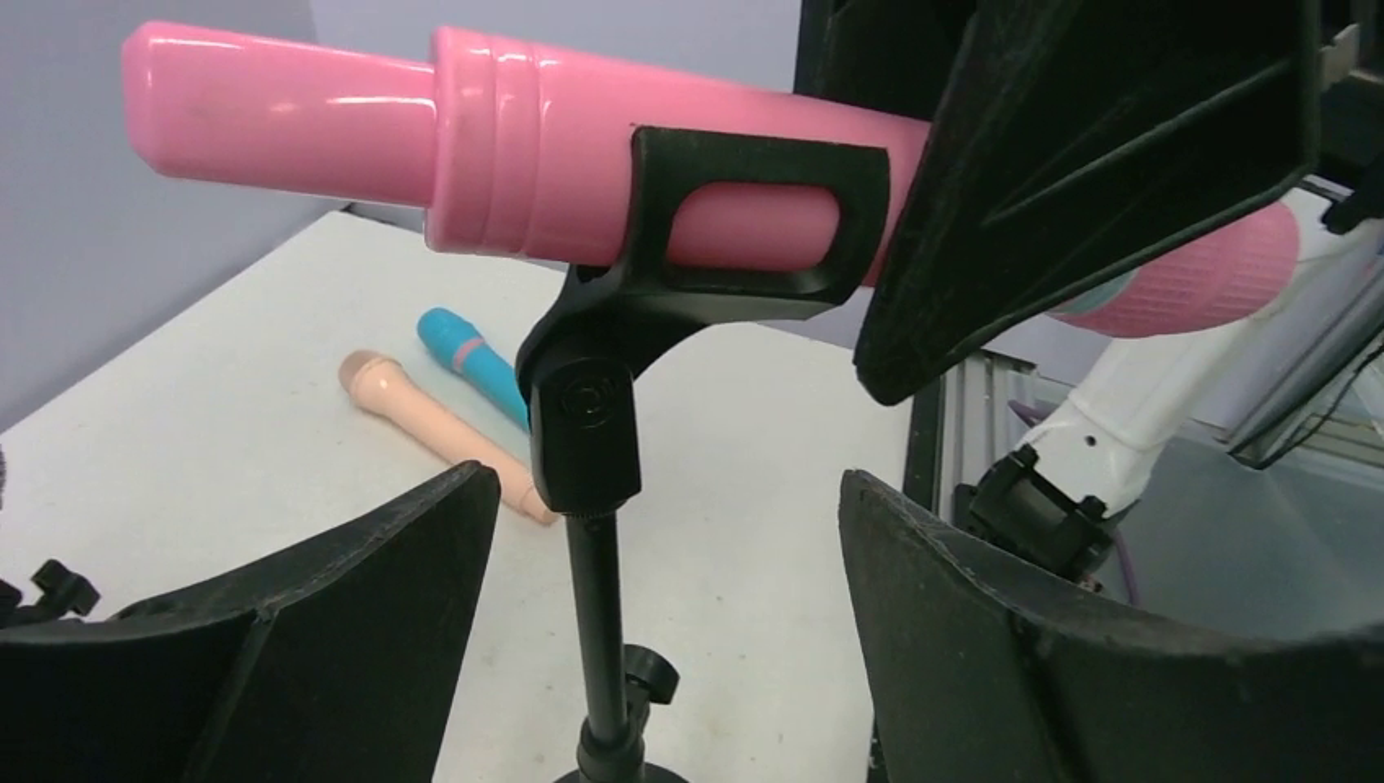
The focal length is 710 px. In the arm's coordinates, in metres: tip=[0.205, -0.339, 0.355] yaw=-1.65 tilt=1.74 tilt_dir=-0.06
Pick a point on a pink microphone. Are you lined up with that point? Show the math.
Pink microphone: pixel (477, 137)
Spot straight below the gripper: (663, 480)
Error right in the picture ≈ -0.031 m
Error up in the picture ≈ -0.009 m (measured parallel to the ground, though from here the point appears above the landing spot)
Picture right, in the arm's axes = (cos(yaw), sin(yaw)) = (cos(-1.65), sin(-1.65)) = (-0.079, -0.997)
Picture up, in the arm's axes = (-sin(yaw), cos(yaw)) = (0.997, -0.079)
Move = error right · picture right + error up · picture up = -0.031 · (-0.079, -0.997) + (-0.009) · (0.997, -0.079) = (-0.007, 0.032) m
Goal = tip + move = (0.205, -0.339) + (-0.007, 0.032) = (0.198, -0.307) m
Distance to move = √((-0.007)² + 0.032²) = 0.033 m
Lined up (within 0.02 m)? 0.033 ≥ 0.02, so no
